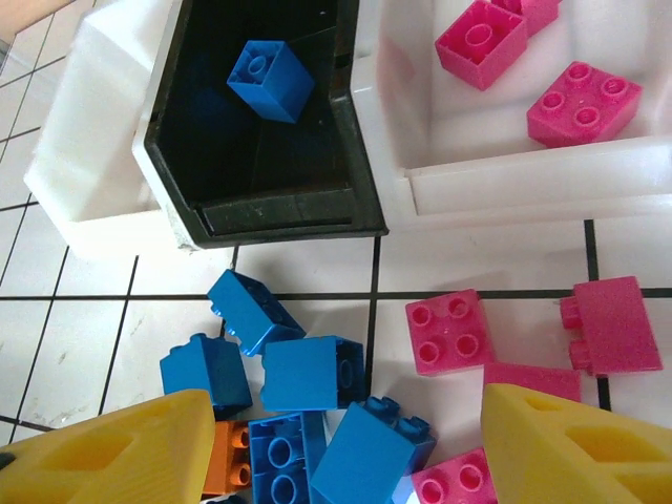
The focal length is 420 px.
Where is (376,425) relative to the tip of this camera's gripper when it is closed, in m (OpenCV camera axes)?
(0.014, 0.033, 0.073)

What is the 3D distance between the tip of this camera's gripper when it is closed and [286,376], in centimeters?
10.4

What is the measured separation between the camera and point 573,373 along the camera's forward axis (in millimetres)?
141

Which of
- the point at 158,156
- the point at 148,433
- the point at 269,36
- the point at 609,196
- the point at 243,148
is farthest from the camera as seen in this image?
the point at 269,36

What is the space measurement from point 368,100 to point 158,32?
23.5 centimetres

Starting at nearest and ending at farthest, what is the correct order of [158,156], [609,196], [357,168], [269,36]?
[609,196], [357,168], [158,156], [269,36]

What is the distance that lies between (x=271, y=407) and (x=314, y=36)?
9.88 inches

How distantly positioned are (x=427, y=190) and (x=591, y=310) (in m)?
0.07

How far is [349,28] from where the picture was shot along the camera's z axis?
6.79 inches

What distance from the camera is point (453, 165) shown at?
16.8cm

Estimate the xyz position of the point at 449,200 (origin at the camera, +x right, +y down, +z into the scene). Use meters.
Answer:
(0.048, -0.023, 0.172)

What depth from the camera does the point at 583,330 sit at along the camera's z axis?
0.14 m

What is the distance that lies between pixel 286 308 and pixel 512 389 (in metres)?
0.17

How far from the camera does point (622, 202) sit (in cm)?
14.8

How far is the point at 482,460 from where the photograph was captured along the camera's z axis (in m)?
0.16

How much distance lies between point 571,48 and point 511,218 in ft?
0.35

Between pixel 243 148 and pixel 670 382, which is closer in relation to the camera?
pixel 670 382

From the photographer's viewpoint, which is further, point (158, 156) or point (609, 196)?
point (158, 156)

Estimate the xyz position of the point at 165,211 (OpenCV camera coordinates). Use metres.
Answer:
(-0.098, -0.026, 0.239)

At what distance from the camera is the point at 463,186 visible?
0.551ft

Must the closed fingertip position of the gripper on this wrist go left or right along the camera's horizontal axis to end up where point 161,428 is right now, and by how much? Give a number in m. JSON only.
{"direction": "left", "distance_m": 0.032}

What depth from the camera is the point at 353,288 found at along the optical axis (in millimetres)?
225

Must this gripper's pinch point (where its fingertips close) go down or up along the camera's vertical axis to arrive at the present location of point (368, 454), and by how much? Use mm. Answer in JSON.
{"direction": "down", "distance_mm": 44}

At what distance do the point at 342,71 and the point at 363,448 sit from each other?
152 millimetres

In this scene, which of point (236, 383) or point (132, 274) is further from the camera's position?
point (132, 274)

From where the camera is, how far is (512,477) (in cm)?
7.7

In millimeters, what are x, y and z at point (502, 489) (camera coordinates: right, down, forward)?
(34, 47, 83)
